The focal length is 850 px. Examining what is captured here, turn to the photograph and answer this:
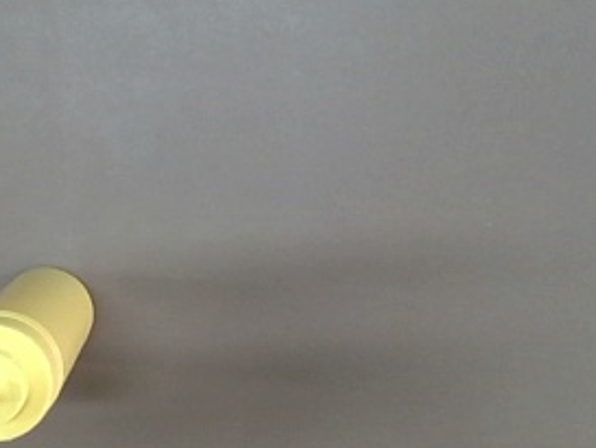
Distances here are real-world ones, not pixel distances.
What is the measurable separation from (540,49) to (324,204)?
17.5cm

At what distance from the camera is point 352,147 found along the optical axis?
1.894 feet

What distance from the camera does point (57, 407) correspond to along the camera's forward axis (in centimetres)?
57.1

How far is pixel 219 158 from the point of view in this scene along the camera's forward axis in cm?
56.7

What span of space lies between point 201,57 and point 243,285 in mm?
155

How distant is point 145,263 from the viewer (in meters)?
0.568

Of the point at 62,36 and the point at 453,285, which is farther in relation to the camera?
the point at 453,285

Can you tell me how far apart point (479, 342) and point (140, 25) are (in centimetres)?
31.5

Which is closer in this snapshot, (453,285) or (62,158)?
(62,158)

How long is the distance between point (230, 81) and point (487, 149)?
17.8 centimetres

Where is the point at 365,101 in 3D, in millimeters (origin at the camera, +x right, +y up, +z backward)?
(43, 81, -575)

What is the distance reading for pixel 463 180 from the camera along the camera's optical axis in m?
0.590

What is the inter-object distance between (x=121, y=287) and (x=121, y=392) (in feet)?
0.242

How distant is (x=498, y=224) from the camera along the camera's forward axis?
1.956 ft

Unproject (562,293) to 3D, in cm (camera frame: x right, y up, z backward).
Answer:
(17.7, -4.7, -60.8)

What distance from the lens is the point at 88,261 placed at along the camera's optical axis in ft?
1.848

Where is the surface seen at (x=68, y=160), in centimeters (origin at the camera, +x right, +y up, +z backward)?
(-15.4, 4.3, -55.4)

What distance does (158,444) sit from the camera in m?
0.584

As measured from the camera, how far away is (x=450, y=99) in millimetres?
582

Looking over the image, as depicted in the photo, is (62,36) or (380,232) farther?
(380,232)

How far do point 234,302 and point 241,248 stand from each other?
3.8 cm
